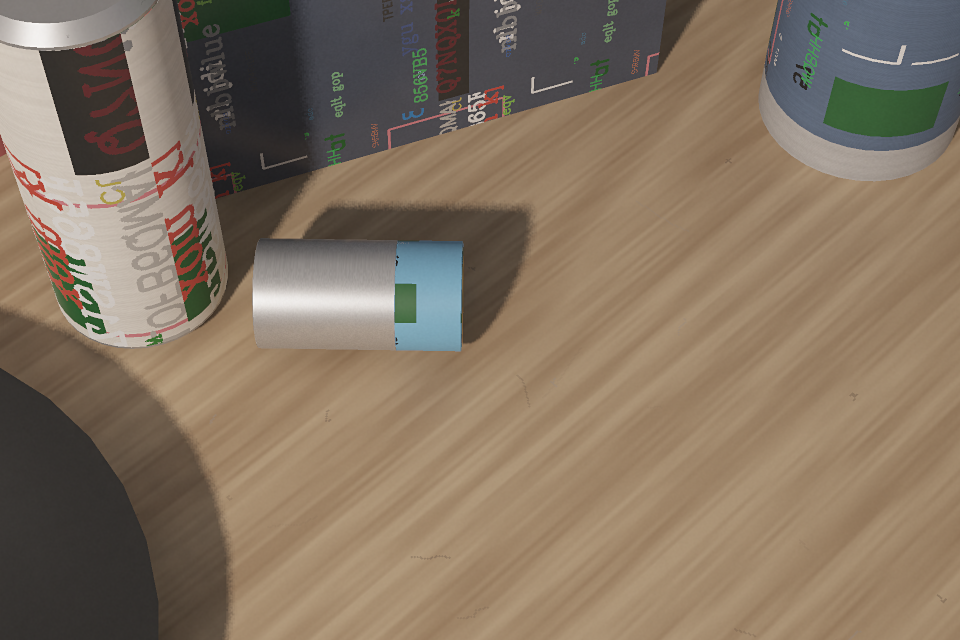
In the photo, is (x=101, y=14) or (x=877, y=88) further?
(x=877, y=88)

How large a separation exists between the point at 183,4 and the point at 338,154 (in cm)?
9.0

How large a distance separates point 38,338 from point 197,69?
0.315 feet

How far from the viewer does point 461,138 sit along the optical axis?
54.6cm

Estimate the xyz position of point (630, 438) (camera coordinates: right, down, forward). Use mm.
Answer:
(44, 35, 478)

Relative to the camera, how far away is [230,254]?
1.694 ft

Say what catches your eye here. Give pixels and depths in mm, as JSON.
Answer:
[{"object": "battery", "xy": [358, 294], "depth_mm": 470}]

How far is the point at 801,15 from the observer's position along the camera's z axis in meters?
0.502

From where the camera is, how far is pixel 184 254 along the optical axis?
467 millimetres

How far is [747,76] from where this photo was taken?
0.564 m

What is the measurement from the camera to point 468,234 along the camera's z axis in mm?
522

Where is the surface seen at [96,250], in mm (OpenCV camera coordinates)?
(-106, -19, 451)

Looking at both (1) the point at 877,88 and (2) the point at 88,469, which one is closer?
(2) the point at 88,469

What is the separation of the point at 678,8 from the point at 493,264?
0.440 ft

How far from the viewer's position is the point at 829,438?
478 millimetres

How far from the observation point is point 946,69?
1.634ft

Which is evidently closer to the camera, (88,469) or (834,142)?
(88,469)

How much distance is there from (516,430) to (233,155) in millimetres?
128
